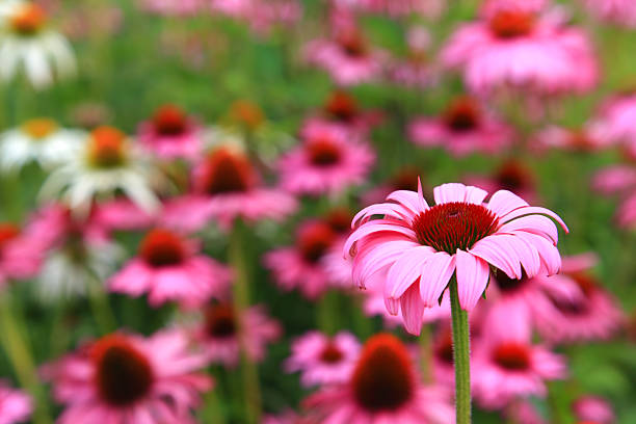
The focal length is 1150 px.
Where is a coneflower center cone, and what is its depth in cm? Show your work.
Position in the image: (454, 226)
Edges: (414, 230), (498, 220)
Size in pixels = √((498 − 414)² + (230 − 220)²) = 85 px
Physical size ≈ 3.1 cm
Distance = focal length × physical size ÷ size in pixels = 1150 × 3.1 ÷ 85 = 41.9 cm
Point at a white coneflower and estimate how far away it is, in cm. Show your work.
Position in the image: (103, 173)
Edges: (45, 182), (152, 167)
Size in pixels = √((152 − 45)² + (182 − 167)²) = 108 px
Physical size ≈ 8.9 cm
Distance = focal length × physical size ÷ size in pixels = 1150 × 8.9 ÷ 108 = 94.8 cm
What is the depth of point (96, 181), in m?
0.922
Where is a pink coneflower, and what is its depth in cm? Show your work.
Position in the image: (449, 245)
Edges: (347, 254), (565, 229)
Size in pixels = √((565 − 347)² + (254 − 229)²) = 219 px
Physical size ≈ 7.9 cm
Distance = focal length × physical size ÷ size in pixels = 1150 × 7.9 ÷ 219 = 41.5 cm
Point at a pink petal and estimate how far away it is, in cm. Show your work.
Position in the image: (471, 279)
Edges: (470, 254), (471, 310)
Size in pixels = √((471 − 470)² + (310 − 254)²) = 56 px
Physical size ≈ 1.9 cm
Distance = focal length × physical size ÷ size in pixels = 1150 × 1.9 ÷ 56 = 39.0 cm
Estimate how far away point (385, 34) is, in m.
1.066
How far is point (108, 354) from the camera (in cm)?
66.3
